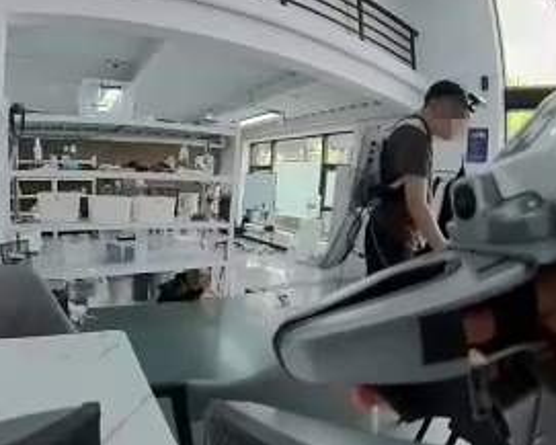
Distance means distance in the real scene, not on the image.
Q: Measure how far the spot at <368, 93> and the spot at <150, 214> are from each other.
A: 3.00 metres
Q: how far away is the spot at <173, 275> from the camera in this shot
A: 2.90 metres
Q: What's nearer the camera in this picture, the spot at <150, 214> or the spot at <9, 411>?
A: The spot at <9, 411>
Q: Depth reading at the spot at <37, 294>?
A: 0.72 metres
